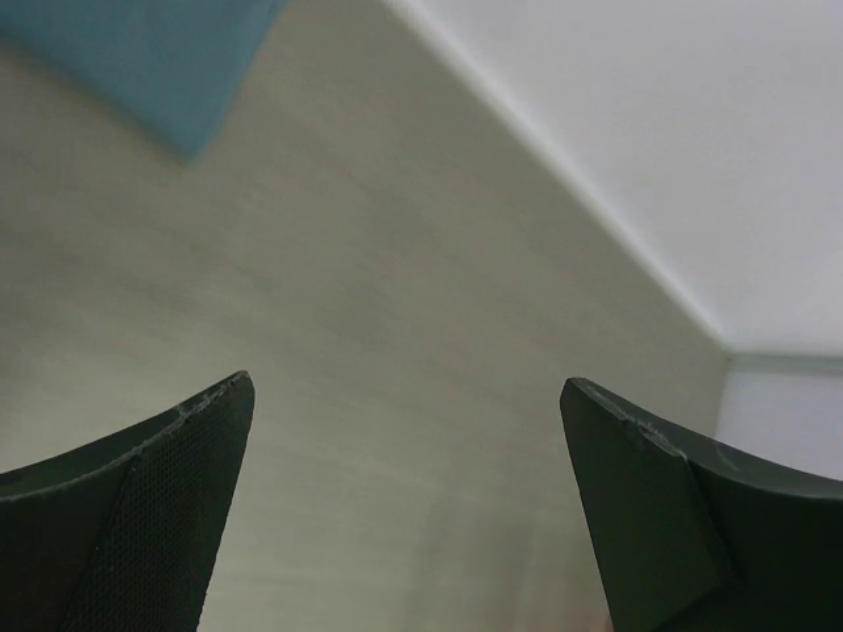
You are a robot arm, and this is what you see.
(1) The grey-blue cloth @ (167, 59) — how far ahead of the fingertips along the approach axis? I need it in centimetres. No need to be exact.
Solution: 26 centimetres.
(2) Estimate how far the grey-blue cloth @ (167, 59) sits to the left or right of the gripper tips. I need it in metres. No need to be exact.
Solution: Left: 0.16 metres.
